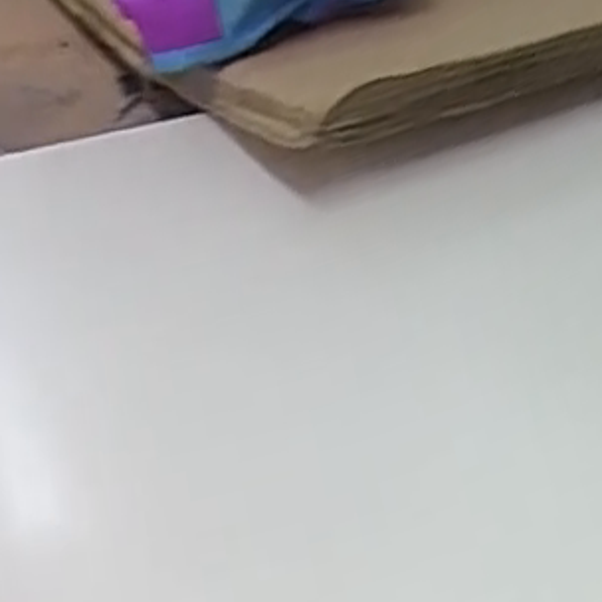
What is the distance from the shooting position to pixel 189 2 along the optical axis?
0.586m

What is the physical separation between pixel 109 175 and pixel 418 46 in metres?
0.194

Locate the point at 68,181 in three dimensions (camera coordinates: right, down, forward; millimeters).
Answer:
(-114, -58, 552)

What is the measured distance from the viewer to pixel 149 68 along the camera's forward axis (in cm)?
65.5

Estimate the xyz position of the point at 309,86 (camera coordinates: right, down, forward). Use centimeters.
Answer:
(0.4, -11.0, 58.5)

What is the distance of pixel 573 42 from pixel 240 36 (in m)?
0.164

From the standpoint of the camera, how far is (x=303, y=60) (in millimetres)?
586

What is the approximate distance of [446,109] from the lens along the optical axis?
514 millimetres

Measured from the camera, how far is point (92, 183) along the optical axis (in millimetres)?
543

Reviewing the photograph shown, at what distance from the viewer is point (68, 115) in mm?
695

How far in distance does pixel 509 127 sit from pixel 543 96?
2.1cm

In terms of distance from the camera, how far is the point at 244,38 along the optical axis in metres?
0.581

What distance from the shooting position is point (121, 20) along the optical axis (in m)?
0.588

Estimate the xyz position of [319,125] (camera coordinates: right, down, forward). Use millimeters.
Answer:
(8, -75, 488)

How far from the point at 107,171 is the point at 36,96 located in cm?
19.0

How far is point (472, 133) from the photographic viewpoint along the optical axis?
534mm
